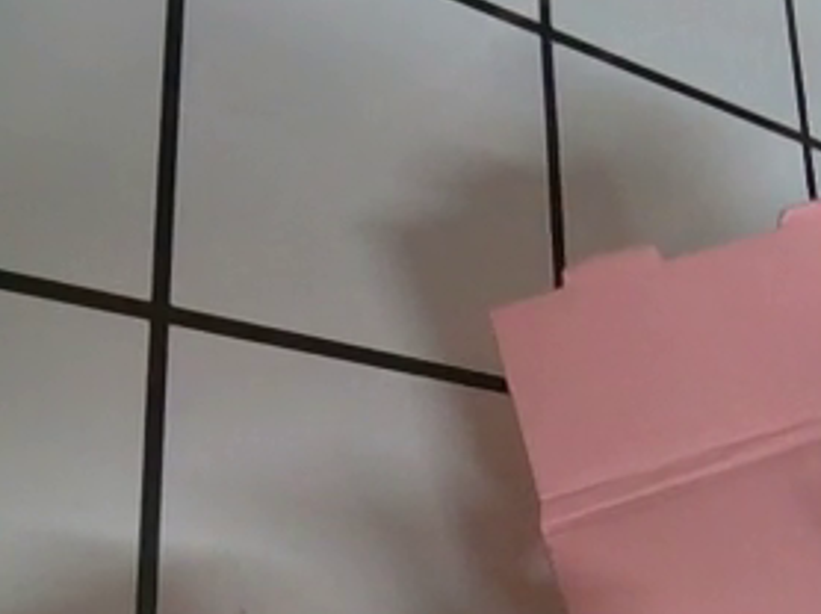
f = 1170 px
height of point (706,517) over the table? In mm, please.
44 mm
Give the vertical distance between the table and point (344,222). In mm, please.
0 mm
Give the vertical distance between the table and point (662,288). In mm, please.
49 mm
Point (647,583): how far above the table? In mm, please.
36 mm
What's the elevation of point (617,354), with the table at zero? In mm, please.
42 mm
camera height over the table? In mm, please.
199 mm
